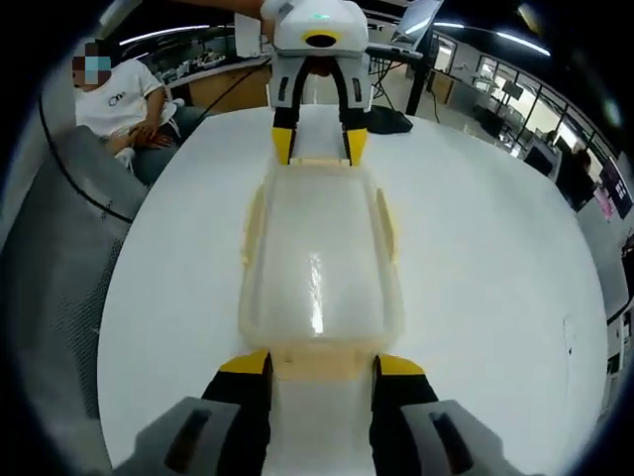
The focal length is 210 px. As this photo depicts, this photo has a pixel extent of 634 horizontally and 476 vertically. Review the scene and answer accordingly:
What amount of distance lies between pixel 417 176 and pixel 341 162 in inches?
3.93

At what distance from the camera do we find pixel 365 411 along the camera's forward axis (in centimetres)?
10.5

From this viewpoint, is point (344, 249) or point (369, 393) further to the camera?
point (344, 249)

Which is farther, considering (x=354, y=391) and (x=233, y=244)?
(x=233, y=244)

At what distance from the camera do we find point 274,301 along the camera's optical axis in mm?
142

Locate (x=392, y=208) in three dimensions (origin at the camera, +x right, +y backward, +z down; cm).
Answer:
(7.3, -19.3, -4.3)

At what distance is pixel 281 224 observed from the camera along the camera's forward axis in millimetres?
176

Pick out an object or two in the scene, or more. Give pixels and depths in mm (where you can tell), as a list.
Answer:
- container [319,263]: 158 mm
- seated person [124,104]
- stand [404,52]
- table [495,259]: 168 mm

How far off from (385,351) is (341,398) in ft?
0.143

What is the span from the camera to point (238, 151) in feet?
0.792

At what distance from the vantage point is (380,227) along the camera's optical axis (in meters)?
0.178

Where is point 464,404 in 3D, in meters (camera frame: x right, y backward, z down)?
(0.114, -0.100, 0.118)

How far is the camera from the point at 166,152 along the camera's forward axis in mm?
592

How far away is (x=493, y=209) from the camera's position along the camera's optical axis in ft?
0.685

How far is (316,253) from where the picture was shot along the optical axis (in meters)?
0.162

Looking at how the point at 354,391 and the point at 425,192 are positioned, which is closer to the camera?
the point at 354,391

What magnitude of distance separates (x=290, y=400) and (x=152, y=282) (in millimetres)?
154

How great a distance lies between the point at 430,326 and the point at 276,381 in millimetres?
116
